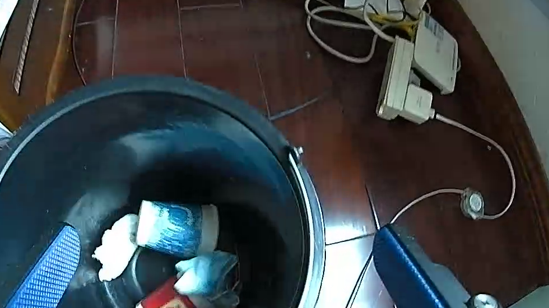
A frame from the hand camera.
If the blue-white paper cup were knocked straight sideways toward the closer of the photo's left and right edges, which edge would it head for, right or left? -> Left
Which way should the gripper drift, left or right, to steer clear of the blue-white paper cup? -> Right
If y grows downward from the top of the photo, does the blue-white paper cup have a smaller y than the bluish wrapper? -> Yes
